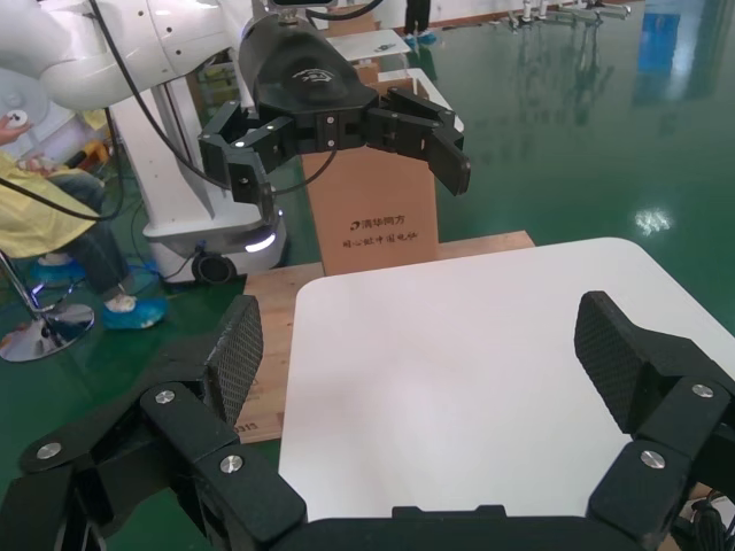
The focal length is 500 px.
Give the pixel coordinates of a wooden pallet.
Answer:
(269, 346)

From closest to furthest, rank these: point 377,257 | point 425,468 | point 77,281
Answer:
point 425,468
point 377,257
point 77,281

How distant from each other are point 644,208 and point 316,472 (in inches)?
84.58

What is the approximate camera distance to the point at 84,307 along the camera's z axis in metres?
2.255

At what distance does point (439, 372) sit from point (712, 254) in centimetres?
177.2

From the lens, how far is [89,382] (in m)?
1.931

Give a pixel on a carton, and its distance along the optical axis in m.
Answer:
(378, 219), 1.523 m

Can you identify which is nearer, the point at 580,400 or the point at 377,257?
the point at 580,400

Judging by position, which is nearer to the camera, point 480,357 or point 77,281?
point 480,357

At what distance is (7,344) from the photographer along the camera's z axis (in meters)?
2.107

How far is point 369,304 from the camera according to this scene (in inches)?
30.02

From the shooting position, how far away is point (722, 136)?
2.643 m

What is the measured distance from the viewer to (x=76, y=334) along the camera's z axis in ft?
6.996

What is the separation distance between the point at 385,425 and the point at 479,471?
4.62 inches

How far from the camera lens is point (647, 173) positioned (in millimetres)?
2405

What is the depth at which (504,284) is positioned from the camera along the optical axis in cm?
78.2

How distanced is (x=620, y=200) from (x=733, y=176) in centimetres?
60.9

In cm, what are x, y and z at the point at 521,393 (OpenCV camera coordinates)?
(18.7, 14.3, 59.6)

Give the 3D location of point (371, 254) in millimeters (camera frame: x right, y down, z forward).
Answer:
(14, -67, 1591)
